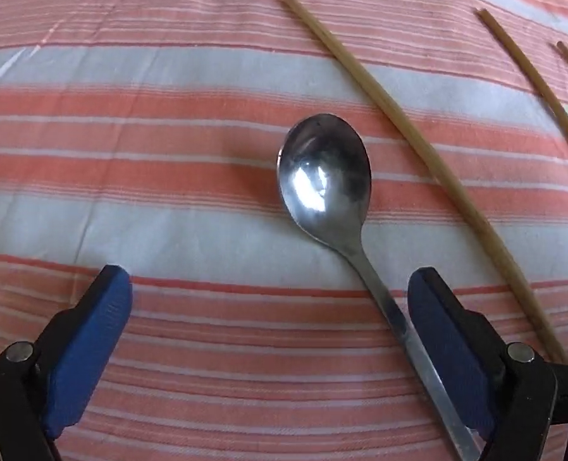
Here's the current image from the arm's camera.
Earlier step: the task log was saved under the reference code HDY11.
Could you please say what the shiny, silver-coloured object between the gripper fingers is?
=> A metal spoon
What distance separates the spoon @ <324, 184> from the camera?
=> ~12.8 cm
Please tell me the depth of the surface at <98, 4> as seen from the camera.
=> ~16.9 cm
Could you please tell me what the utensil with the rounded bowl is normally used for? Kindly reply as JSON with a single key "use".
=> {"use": "stirring, scooping and eating food"}
In the actual world, the surface at <98, 4> is how far from the surface at <407, 239>?
=> ~19.4 cm
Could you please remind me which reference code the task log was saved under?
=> The task log was saved under the reference code HDY11.
Tell me the distance between the spoon @ <324, 184> and the surface at <424, 439>.
=> ~9.3 cm
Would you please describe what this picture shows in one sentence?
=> A metal spoon and some thin wooden sticks lie on a red, pink and white striped cloth, with the two blue-padded fingers of a gripper at the bottom of the view.
